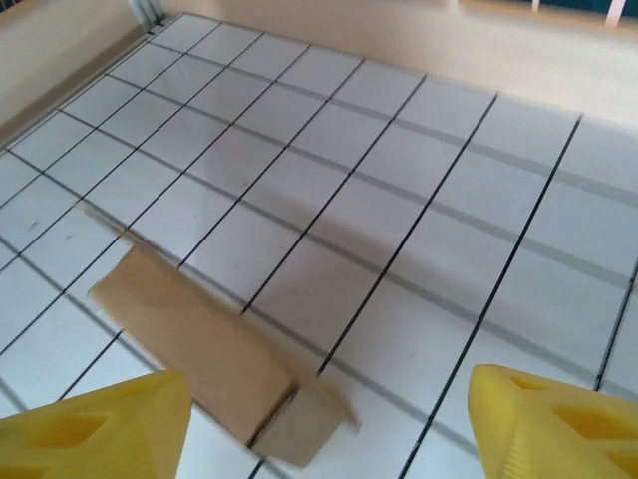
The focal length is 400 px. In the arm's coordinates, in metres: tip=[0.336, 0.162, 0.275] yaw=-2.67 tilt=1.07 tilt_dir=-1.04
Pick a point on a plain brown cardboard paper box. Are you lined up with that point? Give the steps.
Plain brown cardboard paper box: at (260, 391)
Spot straight below the gripper: (362, 477)
Offset right in the image ~ -0.046 m
Offset up in the image ~ 0.029 m
Image right, in the arm's axes = (cos(yaw), sin(yaw)) = (cos(-2.67), sin(-2.67)) = (-0.891, -0.454)
Image up, in the arm's axes = (-sin(yaw), cos(yaw)) = (0.454, -0.891)
Move = offset right * image right + offset up * image up = -0.046 * (-0.891, -0.454) + 0.029 * (0.454, -0.891) = (0.054, -0.005) m
Goal = tip + move = (0.336, 0.162) + (0.054, -0.005) = (0.390, 0.157) m
Distance to move = sqrt(0.054**2 + (-0.005)**2) = 0.054 m
Lined up (within 0.02 m)? 0.054 >= 0.02, so no
